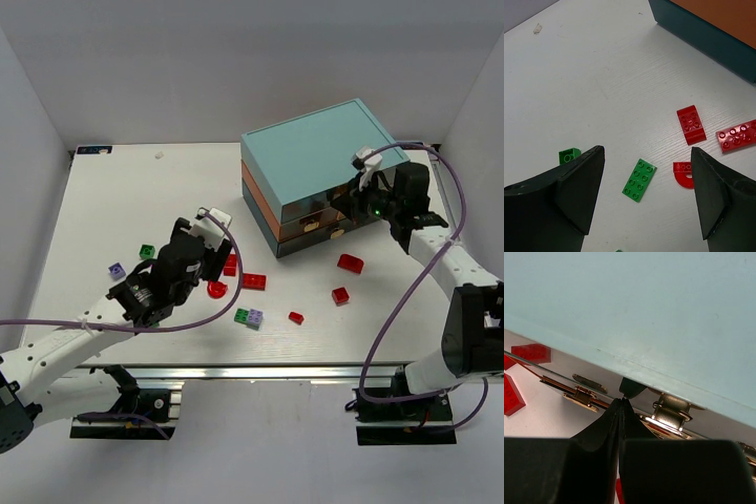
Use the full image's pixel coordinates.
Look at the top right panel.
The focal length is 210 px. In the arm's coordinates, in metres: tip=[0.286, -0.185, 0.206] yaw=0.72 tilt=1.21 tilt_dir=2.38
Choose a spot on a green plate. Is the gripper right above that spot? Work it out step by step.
Green plate: at (639, 180)
Going straight down, the gripper lands at: (676, 174)
Error right in the image ≈ -0.063 m
Error up in the image ≈ -0.008 m
Image right, in the arm's axes = (cos(yaw), sin(yaw)) = (cos(0.72), sin(0.72)) = (0.752, 0.659)
Image up, in the arm's axes = (-sin(yaw), cos(yaw)) = (-0.659, 0.752)
Move = error right · image right + error up · image up = -0.063 · (0.752, 0.659) + (-0.008) · (-0.659, 0.752) = (-0.042, -0.048) m
New position = tip + move = (0.286, -0.185) + (-0.042, -0.048) = (0.244, -0.233) m
Length of the move = √((-0.042)² + (-0.048)²) = 0.064 m
Lined up (within 0.02 m)? 0.064 ≥ 0.02, so no
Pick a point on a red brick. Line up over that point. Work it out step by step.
Red brick: at (691, 125)
Going straight down, the gripper lands at: (676, 174)
Error right in the image ≈ 0.025 m
Error up in the image ≈ 0.076 m
Image right, in the arm's axes = (cos(yaw), sin(yaw)) = (cos(0.72), sin(0.72)) = (0.752, 0.659)
Image up, in the arm's axes = (-sin(yaw), cos(yaw)) = (-0.659, 0.752)
Move = error right · image right + error up · image up = 0.025 · (0.752, 0.659) + 0.076 · (-0.659, 0.752) = (-0.031, 0.074) m
New position = tip + move = (0.286, -0.185) + (-0.031, 0.074) = (0.255, -0.111) m
Length of the move = √((-0.031)² + 0.074²) = 0.080 m
Already lined up (within 0.02 m)? 0.080 ≥ 0.02, so no
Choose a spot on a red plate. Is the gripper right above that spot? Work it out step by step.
Red plate: at (740, 135)
Going straight down, the gripper lands at: (676, 174)
Error right in the image ≈ 0.096 m
Error up in the image ≈ 0.054 m
Image right, in the arm's axes = (cos(yaw), sin(yaw)) = (cos(0.72), sin(0.72)) = (0.752, 0.659)
Image up, in the arm's axes = (-sin(yaw), cos(yaw)) = (-0.659, 0.752)
Move = error right · image right + error up · image up = 0.096 · (0.752, 0.659) + 0.054 · (-0.659, 0.752) = (0.037, 0.104) m
New position = tip + move = (0.286, -0.185) + (0.037, 0.104) = (0.323, -0.081) m
Length of the move = √(0.037² + 0.104²) = 0.110 m
Lined up (within 0.02 m)? 0.110 ≥ 0.02, so no
